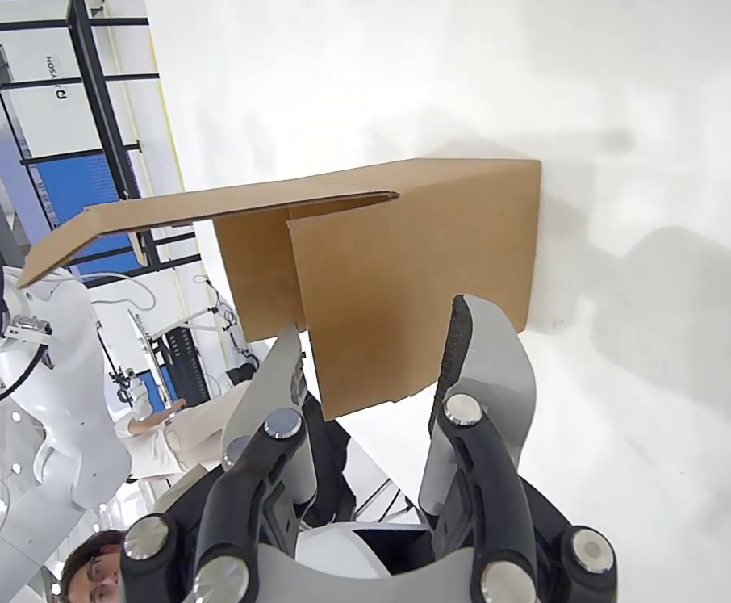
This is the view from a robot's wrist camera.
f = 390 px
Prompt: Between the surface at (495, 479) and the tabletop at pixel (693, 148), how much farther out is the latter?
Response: 4.1 cm.

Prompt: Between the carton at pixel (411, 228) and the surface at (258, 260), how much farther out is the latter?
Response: 5.6 cm.

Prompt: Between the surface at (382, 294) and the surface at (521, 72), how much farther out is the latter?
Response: 2.1 cm.

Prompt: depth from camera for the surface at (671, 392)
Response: 14.0 cm.

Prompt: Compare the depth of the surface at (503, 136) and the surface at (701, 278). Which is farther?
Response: The surface at (503, 136).

